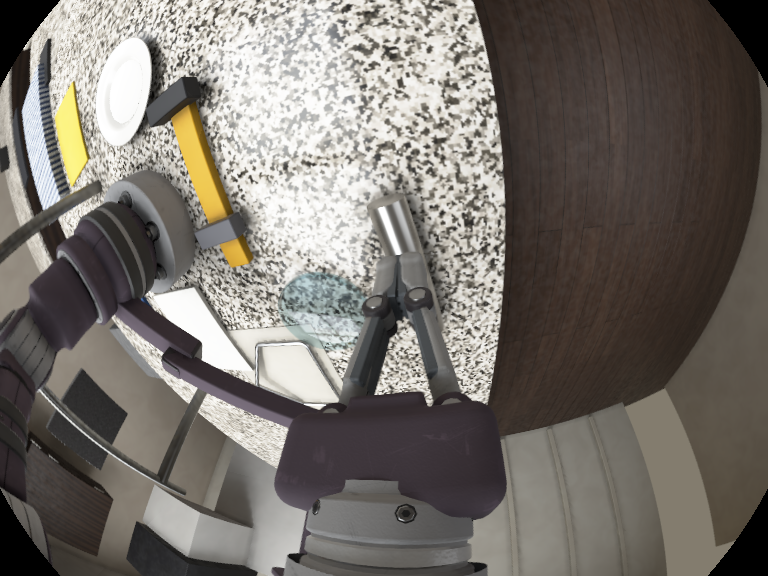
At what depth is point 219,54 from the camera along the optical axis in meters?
0.146

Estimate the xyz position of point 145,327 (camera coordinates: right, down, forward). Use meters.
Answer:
(-0.259, 0.043, 0.198)

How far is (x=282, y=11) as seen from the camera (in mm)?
126

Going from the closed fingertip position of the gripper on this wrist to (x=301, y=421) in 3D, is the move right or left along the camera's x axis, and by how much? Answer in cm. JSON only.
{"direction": "left", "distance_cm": 3.0}

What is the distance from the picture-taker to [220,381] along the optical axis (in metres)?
0.216

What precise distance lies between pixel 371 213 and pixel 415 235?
0.044 meters

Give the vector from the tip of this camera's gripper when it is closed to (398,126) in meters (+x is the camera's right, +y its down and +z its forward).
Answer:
(0.004, -0.137, 0.067)

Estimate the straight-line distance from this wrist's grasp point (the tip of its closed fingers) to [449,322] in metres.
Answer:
0.213

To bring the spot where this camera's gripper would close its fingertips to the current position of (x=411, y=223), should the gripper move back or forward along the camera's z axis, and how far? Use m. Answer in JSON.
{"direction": "forward", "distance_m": 0.094}

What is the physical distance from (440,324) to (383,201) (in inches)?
5.89

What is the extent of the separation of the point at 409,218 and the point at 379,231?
0.029 metres

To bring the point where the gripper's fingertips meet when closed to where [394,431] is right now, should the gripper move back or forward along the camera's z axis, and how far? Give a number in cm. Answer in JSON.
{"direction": "back", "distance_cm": 7.8}

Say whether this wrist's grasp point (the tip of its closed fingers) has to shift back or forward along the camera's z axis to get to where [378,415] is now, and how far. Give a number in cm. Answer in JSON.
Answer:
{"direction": "back", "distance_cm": 7.2}

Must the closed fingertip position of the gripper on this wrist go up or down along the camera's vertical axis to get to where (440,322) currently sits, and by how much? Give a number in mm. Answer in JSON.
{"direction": "down", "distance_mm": 41}

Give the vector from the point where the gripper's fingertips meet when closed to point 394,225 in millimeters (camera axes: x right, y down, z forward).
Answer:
(0, -50, 86)

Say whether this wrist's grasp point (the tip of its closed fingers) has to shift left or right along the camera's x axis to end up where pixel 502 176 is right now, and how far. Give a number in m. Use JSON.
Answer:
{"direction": "right", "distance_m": 0.103}

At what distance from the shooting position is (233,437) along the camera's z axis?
75.6cm

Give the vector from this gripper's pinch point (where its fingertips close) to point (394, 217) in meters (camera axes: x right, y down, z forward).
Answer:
(0.000, -0.056, 0.082)

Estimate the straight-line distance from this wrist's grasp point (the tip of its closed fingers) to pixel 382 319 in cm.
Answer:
3.0

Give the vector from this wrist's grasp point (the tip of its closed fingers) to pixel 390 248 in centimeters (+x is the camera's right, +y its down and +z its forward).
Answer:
(-0.3, -3.2, 10.1)
